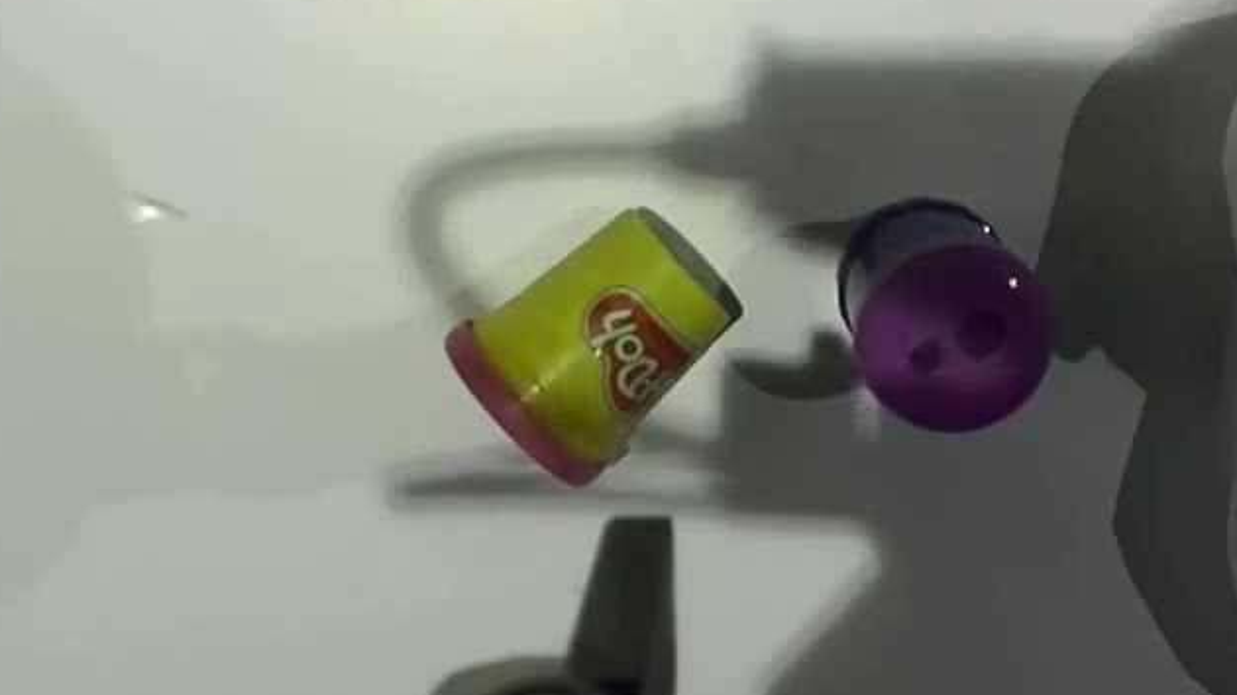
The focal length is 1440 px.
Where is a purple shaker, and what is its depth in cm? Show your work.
Position in the image: (939, 291)
Edge pixels: (853, 339), (1040, 287)
Apparent size = sqrt((1040 - 853)**2 + (339 - 287)**2) = 194 px
Physical size ~ 4.3 cm
Depth = focal length * physical size / apparent size = 1440 * 4.3 / 194 = 31.9 cm
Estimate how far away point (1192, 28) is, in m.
0.363
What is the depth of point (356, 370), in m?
0.377
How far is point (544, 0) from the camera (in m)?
0.353
